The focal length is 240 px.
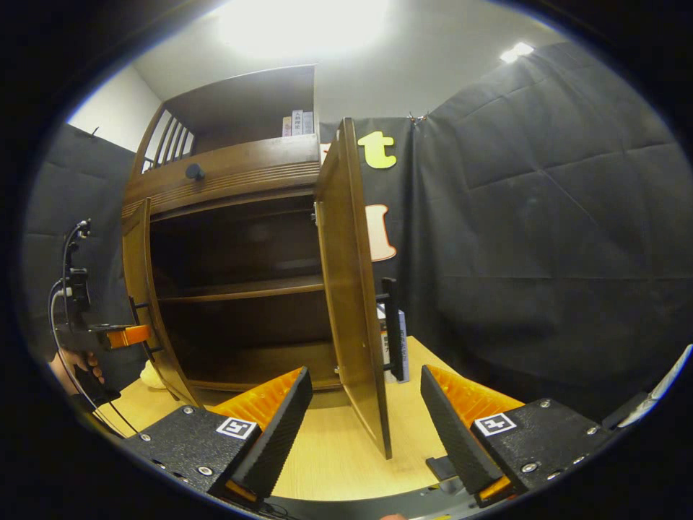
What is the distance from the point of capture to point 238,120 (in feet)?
2.412

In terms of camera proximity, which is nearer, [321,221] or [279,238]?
[321,221]

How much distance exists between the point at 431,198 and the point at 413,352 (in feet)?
2.650

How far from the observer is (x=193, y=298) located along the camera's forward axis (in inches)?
16.42

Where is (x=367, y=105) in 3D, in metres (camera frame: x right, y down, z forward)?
(0.122, -1.230, 1.269)

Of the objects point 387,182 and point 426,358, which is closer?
point 426,358

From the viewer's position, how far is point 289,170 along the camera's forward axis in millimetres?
459

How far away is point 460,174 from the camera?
2.710ft

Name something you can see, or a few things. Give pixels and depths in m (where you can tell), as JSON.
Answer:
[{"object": "light wooden tabletop", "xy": [327, 462]}, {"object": "drawer knob", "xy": [194, 171], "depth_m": 0.398}]

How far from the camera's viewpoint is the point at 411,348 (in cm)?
84.8

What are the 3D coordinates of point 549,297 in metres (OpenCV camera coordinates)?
(0.562, 0.115, 0.450)

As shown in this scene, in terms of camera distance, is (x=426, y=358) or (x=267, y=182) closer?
(x=267, y=182)

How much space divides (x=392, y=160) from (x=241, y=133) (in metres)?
0.857

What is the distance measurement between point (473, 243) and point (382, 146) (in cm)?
88.1

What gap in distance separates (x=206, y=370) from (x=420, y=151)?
1512mm

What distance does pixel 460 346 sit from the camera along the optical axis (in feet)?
2.673

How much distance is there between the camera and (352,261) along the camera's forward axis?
0.746ft

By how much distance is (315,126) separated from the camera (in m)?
0.491
